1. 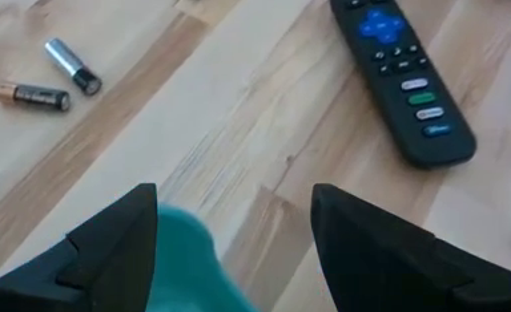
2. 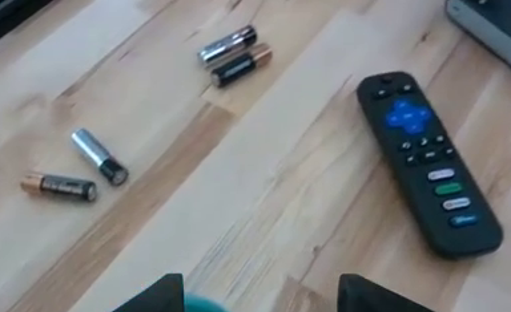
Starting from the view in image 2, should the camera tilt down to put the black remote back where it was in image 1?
yes

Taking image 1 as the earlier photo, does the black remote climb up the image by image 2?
no

